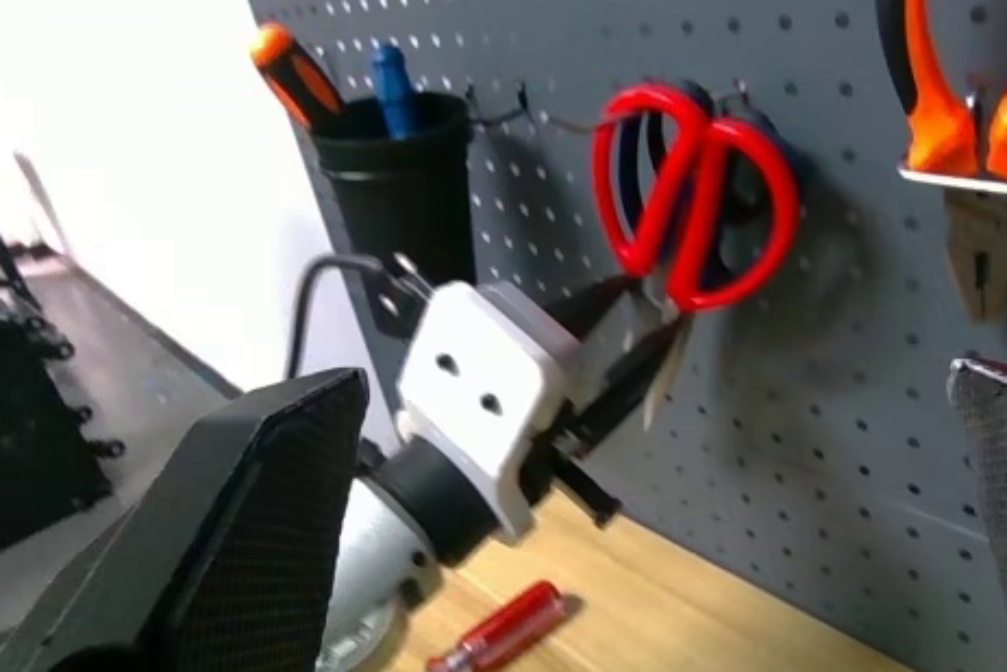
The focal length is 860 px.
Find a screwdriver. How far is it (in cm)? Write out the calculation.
Position in the image: (309, 94)
Opposite edges: (259, 28), (336, 131)
Apparent span = √((336 - 259)² + (131 - 28)²) = 129 px
Real span ≈ 5.7 cm
Distance = focal length × real span / apparent span = 860 × 5.7 / 129 = 38.0 cm
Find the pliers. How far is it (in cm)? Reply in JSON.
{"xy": [1005, 157], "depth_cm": 26.3}
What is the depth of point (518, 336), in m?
0.275
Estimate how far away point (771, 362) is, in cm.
41.8
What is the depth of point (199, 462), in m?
0.073
